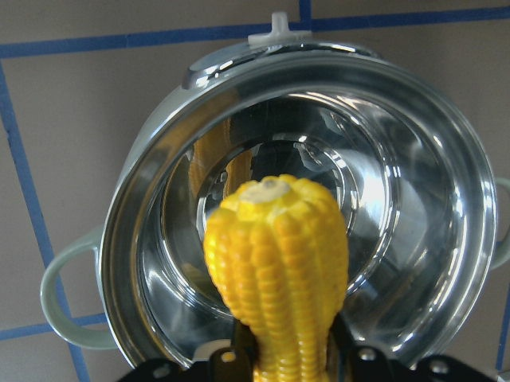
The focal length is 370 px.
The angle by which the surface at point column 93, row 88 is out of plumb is 90°.
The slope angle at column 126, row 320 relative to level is 40°.
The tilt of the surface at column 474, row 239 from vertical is 40°.
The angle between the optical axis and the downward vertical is 20°.
